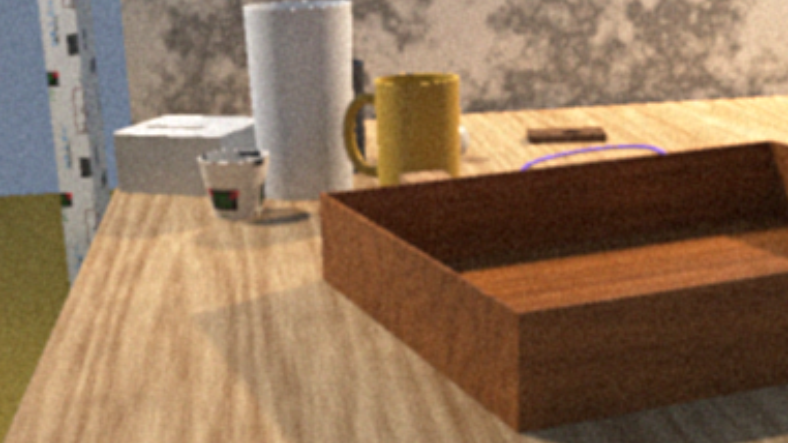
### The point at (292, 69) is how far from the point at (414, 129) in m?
0.122 m

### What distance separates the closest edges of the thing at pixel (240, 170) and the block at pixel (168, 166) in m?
0.037 m

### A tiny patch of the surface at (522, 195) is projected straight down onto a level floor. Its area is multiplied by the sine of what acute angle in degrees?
0°

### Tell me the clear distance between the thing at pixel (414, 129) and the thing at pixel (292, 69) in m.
0.007 m

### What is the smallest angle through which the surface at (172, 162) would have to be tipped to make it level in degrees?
90°

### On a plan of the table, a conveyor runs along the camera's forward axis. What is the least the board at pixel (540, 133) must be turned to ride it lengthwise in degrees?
88°

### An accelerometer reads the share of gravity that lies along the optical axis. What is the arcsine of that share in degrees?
14°

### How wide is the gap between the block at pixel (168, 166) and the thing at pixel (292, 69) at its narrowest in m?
0.017 m

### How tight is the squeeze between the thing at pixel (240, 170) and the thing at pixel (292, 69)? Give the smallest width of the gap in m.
0.027 m

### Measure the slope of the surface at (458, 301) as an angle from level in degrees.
90°

